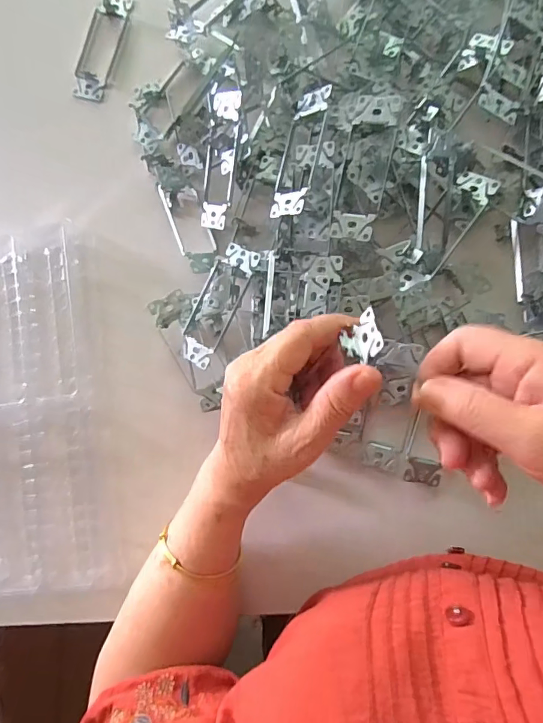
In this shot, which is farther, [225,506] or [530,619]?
[225,506]

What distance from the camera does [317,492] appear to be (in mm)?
374

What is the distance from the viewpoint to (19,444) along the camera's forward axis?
1.389 ft

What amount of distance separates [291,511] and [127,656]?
0.548 ft

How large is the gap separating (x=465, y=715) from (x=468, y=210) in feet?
1.145

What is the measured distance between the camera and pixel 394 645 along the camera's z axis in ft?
0.767

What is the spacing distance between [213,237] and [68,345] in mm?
176

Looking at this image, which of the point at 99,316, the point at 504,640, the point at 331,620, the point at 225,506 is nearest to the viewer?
the point at 504,640

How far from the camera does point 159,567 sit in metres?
0.324

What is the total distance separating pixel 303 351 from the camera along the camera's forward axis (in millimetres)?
274

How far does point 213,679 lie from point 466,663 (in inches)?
7.49

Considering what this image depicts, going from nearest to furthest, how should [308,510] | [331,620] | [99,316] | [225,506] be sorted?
[331,620], [225,506], [308,510], [99,316]

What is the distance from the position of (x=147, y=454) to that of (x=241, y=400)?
0.616 ft

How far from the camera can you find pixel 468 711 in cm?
20.4

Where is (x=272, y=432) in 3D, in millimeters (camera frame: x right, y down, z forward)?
(0, 44, 270)

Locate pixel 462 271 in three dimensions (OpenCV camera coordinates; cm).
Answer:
(15.4, -7.1, 36.7)

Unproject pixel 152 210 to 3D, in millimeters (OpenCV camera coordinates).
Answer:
(-116, -145, 439)

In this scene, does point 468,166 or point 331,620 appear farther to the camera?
point 468,166

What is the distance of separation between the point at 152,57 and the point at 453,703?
565 mm

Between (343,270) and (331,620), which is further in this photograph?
(343,270)

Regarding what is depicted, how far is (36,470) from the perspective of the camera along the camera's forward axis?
41.5 cm

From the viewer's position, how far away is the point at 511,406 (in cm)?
22.9

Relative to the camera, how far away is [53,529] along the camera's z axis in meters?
0.404
